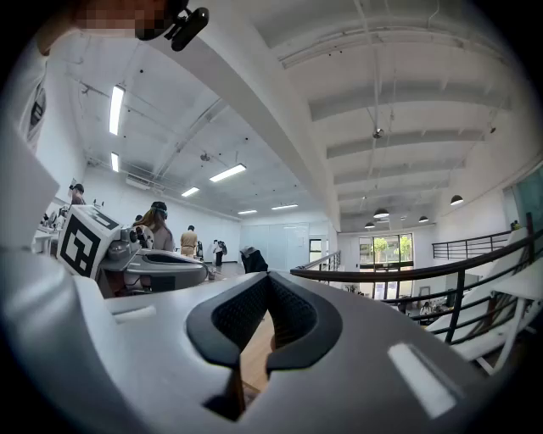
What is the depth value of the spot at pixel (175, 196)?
Around 4.56 meters.
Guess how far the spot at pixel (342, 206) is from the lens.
Around 5.98 meters.
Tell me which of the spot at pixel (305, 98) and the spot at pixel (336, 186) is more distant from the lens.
The spot at pixel (336, 186).
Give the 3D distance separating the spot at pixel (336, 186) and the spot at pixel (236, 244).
Around 5.51 meters.
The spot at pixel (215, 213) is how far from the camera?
Around 6.00 meters.
